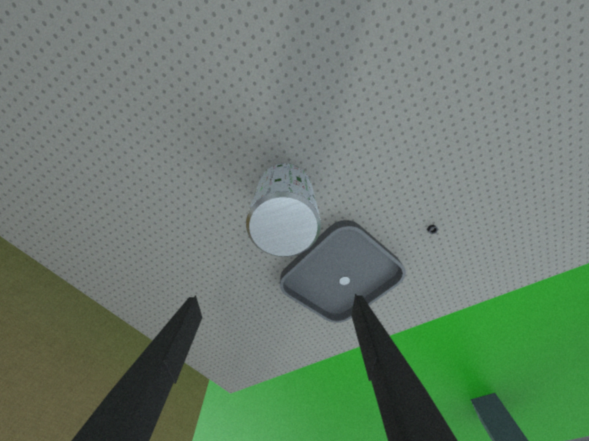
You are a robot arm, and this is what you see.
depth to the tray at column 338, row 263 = 15.0 in.
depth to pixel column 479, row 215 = 13.7 in.
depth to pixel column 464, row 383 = 77.9 in.
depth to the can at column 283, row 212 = 8.5 in.
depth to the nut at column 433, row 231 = 14.0 in.
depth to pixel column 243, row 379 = 21.5 in.
